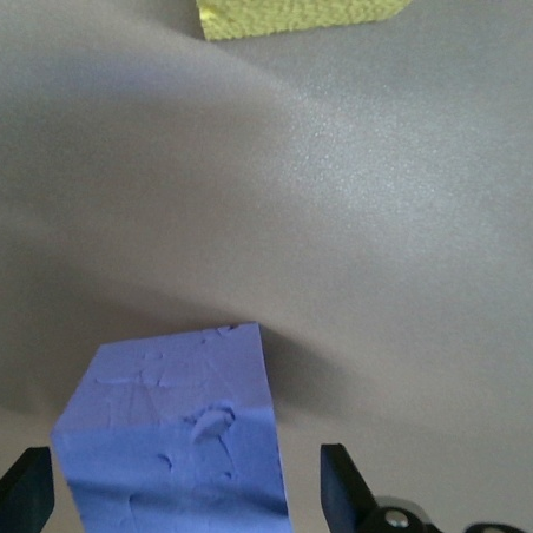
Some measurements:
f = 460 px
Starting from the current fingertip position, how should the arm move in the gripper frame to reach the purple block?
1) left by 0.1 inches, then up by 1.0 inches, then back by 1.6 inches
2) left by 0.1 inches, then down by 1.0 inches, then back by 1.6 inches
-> 1)
